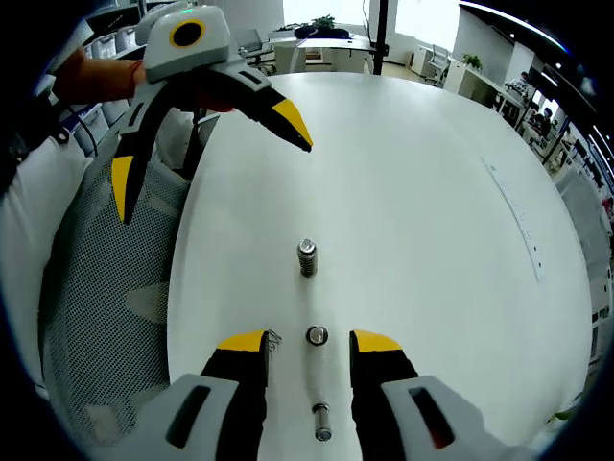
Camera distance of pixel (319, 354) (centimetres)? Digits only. 16.6
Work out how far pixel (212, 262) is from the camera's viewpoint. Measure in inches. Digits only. 8.2
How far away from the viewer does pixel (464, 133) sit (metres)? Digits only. 0.345
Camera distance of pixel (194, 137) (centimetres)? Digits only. 74.2
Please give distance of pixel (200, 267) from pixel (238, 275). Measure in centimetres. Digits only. 5.1
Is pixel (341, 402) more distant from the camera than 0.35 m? nope
